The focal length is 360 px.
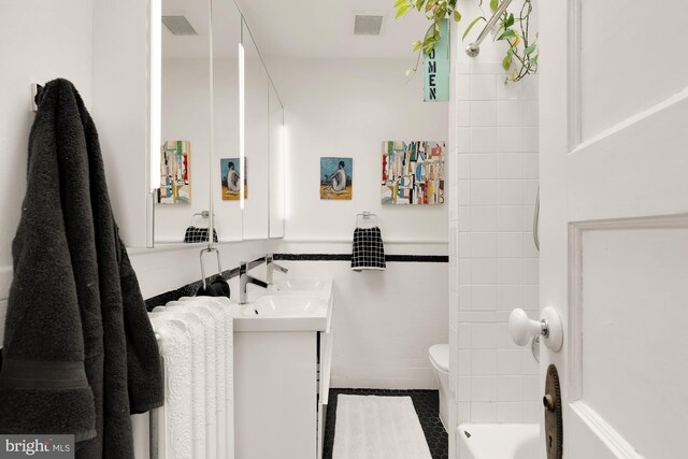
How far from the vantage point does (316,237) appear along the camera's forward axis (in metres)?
2.95

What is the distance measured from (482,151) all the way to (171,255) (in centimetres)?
131

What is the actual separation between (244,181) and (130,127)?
0.94m

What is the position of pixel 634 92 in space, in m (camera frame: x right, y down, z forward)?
(0.33, -0.15, 0.41)

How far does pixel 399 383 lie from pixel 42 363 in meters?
2.64

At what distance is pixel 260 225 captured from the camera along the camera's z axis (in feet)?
7.10

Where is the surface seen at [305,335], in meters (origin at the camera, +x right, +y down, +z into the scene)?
(-0.15, 0.42, 1.44)

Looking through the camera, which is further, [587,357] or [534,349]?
[534,349]

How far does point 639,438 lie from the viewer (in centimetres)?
40

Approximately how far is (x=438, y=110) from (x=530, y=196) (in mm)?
1574

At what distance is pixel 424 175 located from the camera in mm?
2865

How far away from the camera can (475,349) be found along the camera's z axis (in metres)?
1.54

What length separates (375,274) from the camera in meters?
2.90

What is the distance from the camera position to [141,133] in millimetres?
884

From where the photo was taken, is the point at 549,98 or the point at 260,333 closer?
the point at 549,98

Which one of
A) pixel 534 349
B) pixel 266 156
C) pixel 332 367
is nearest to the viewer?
pixel 534 349

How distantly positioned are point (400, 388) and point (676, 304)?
278cm

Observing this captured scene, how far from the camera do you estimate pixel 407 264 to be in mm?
2898

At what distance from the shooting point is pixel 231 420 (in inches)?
50.1

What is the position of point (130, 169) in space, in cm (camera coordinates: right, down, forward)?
(-52, -15, 89)

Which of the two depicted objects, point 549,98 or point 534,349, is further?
point 534,349

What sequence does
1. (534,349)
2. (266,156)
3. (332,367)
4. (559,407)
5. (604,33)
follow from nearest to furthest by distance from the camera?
(604,33)
(559,407)
(534,349)
(266,156)
(332,367)

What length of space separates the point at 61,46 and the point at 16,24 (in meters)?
0.11
